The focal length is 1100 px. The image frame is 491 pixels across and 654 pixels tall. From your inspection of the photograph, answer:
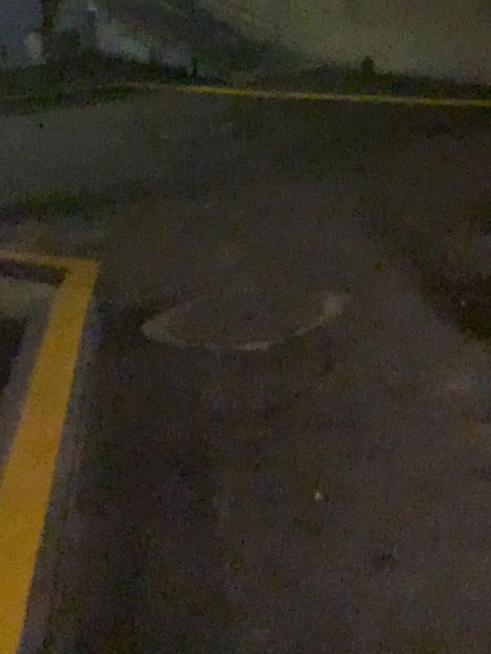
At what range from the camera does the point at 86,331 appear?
181 inches

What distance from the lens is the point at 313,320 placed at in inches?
174

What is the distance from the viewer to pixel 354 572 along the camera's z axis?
2.74m

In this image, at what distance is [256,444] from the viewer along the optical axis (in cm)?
348

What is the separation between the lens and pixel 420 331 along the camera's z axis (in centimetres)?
420

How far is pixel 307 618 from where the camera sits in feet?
8.50

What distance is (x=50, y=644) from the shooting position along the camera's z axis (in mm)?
2587

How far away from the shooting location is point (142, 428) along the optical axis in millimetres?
3669

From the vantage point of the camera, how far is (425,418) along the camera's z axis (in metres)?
3.52
